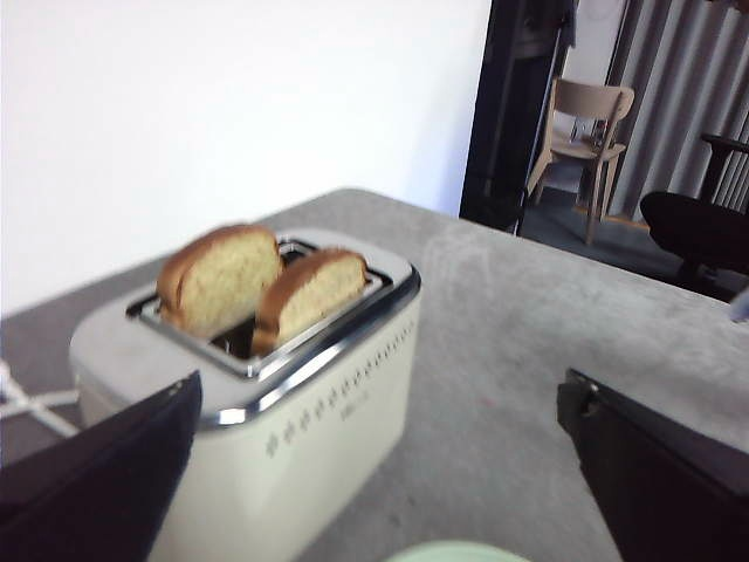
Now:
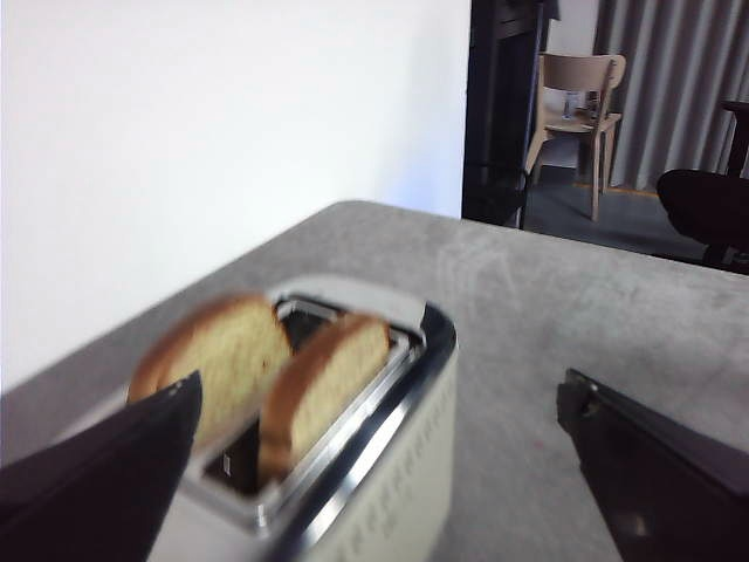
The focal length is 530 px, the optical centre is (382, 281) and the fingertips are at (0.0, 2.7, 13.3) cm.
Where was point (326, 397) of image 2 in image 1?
[310, 304]
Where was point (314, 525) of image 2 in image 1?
[288, 380]
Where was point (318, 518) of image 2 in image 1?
[292, 377]
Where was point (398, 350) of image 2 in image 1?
[372, 286]
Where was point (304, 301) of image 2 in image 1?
[301, 245]
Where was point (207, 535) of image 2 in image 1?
[209, 378]
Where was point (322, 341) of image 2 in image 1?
[311, 260]
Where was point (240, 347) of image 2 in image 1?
[246, 263]
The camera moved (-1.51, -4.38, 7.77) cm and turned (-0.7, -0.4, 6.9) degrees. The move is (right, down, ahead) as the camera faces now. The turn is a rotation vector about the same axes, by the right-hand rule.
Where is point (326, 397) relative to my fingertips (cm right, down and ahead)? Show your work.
Match in image 1: (310, 304)
Lens distortion: small
Without the rotation = (310, 304) rotated by (0.7, 0.4, -6.9) degrees = (317, 306)
Shift in y = 306 - 397 = -91 px
Pixels from centre = 306 - 281 = 25 px
Depth = (focal length * move down - pixels from centre * move ahead) / shift = (530 * (-4.38) - 25 * 7.77) / (-91) = (-2321.4 - 194.25) / (-91) = -2515.65 / (-91) = 27.6 cm
Right of the camera = (x - centre x) * depth / focal length = (326 - 382) * 27.6 / 530 = -2.9 cm
Down from the camera = (y - centre y) * depth / focal length = (397 - 281) * 27.6 / 530 = 6.0 cm
Offset = (right, down, depth) - fingertips = (-2.9, 6.0, 27.6) - (0.0, 2.7, 13.3) = (-2.9, 3.3, 14.3) cm
Between the fingers? no
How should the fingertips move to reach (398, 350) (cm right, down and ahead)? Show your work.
Match in image 1: (372, 286)
Lens distortion: small
Without the rotation = (372, 286) rotated by (0.7, 0.4, -6.9) degrees = (376, 280)
Shift in y = 280 - 350 = -70 px
Pixels from centre = 280 - 281 = -1 px
Depth = (focal length * move down - pixels from centre * move ahead) / shift = (530 * (-4.38) - (-1) * 7.77) / (-70) = (-2321.4 - (-7.77)) / (-70) = -2313.63 / (-70) = 33.1 cm
Right of the camera = (x - centre x) * depth / focal length = (398 - 382) * 33.1 / 530 = 1.0 cm
Down from the camera = (y - centre y) * depth / focal length = (350 - 281) * 33.1 / 530 = 4.3 cm
Offset = (right, down, depth) - fingertips = (1.0, 4.3, 33.1) - (0.0, 2.7, 13.3) = (1.0, 1.6, 19.8) cm
Between the fingers? no
